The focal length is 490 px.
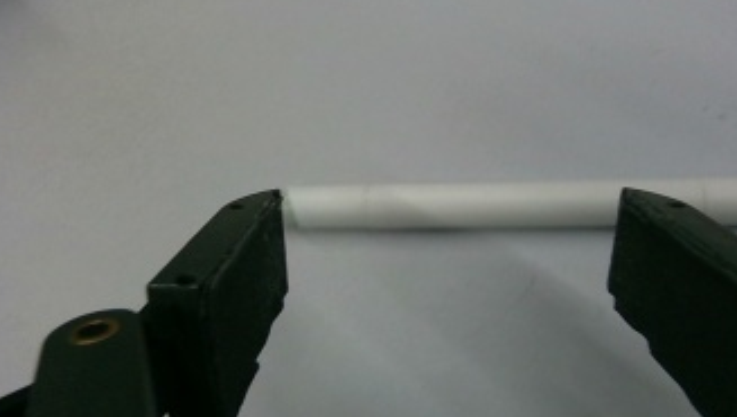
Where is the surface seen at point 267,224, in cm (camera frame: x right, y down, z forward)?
(-1.8, 0.3, 8.9)

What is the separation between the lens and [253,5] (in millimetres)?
209

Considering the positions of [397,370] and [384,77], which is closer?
[397,370]

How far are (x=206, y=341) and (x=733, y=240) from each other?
0.257 feet

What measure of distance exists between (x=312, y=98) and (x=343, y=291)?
0.075 meters

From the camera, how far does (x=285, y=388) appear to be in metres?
0.133

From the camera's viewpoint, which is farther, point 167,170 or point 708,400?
point 167,170

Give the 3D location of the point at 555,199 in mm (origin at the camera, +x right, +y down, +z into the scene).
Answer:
(54, -3, 136)

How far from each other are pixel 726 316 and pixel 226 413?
0.233 ft

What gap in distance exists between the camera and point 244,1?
0.696 ft

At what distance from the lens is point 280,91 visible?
0.601 ft

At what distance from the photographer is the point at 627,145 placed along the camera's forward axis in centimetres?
14.4

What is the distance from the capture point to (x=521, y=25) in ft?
0.571

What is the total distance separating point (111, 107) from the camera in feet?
0.648

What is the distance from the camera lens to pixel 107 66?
210mm

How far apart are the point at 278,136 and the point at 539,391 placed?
11.5 cm

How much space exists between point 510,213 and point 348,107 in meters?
0.070

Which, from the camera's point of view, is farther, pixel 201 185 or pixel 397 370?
pixel 201 185

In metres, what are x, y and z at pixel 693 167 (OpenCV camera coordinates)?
(0.095, -0.012, 0.136)

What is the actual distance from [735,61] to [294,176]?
0.493 feet

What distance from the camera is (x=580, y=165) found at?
0.473 ft

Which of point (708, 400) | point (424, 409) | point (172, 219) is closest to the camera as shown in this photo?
point (708, 400)

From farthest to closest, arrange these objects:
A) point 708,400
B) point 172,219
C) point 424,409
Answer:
point 172,219 > point 424,409 > point 708,400
